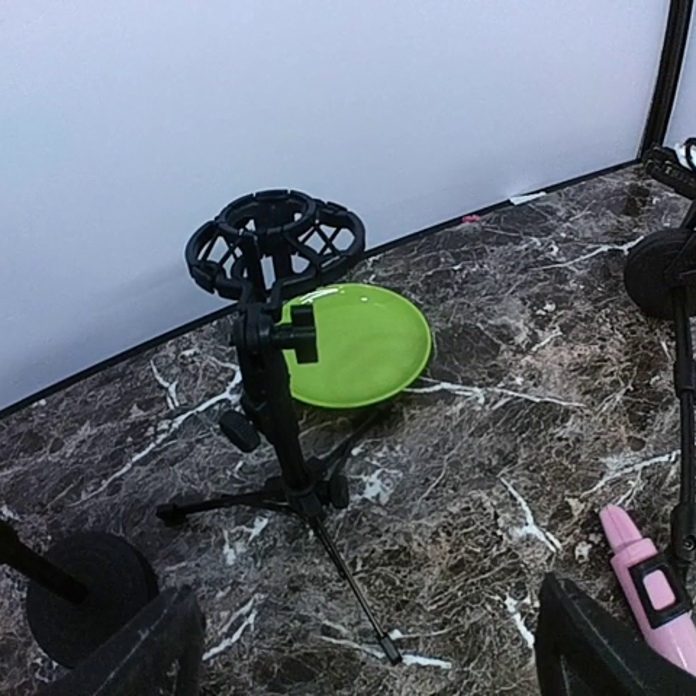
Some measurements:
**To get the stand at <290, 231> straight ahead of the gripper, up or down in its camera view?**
Up, in the camera frame.

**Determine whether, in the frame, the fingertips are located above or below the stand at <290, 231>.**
The fingertips appear below the stand at <290, 231> in the frame.

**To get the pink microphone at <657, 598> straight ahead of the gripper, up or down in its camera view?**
Down, in the camera frame.

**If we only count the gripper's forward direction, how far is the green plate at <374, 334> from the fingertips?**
Something like 36.2 cm.

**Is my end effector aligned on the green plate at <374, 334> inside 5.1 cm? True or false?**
False

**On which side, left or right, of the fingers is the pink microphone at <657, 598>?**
I'd say right.

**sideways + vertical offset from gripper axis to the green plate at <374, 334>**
You'd move 1.1 cm right and 8.5 cm down.

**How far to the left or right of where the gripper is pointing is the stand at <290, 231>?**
It's 3.7 cm left.

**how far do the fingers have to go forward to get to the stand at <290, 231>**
It's 18.3 cm.

